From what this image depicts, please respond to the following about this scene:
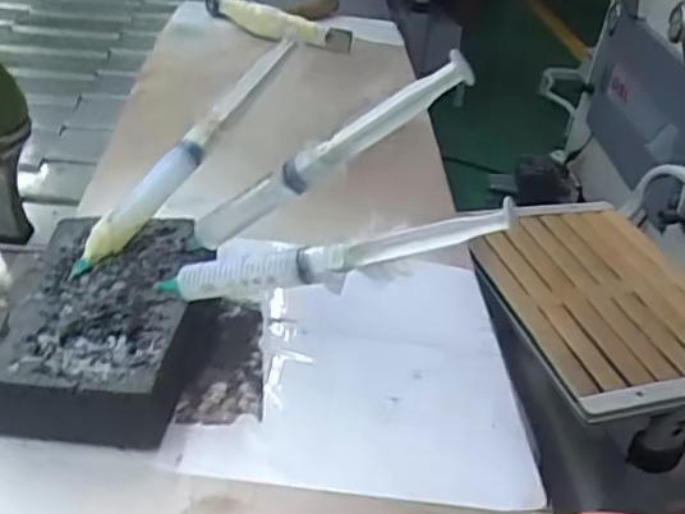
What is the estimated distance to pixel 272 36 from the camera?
2.428ft

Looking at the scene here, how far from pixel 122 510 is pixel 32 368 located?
0.067m

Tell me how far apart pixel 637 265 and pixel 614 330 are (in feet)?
0.474

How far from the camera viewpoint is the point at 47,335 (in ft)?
1.009

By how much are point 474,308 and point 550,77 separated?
2.298 m

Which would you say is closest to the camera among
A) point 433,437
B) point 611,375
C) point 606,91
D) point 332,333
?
point 433,437

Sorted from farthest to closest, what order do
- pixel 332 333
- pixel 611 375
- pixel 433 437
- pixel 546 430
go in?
pixel 546 430 → pixel 611 375 → pixel 332 333 → pixel 433 437

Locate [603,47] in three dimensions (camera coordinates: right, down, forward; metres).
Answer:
(0.617, -0.493, 1.691)

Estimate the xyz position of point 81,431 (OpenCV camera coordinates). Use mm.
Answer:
(-108, 72, 296)

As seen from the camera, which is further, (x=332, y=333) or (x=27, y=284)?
(x=332, y=333)

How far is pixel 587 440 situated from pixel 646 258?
0.836ft

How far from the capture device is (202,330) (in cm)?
35.8

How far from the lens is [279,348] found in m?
0.359

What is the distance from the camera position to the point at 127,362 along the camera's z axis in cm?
30.4

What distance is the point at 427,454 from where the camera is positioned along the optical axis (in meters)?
0.323

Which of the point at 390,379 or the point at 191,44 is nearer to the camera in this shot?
the point at 390,379

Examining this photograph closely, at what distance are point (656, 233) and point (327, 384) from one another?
128.5cm

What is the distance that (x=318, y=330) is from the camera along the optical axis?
0.368 meters

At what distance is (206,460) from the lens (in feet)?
0.992

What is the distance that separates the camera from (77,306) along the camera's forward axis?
32.7 centimetres

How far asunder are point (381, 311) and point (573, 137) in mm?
1851

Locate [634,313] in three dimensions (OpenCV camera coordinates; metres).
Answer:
(0.353, 0.069, 0.866)
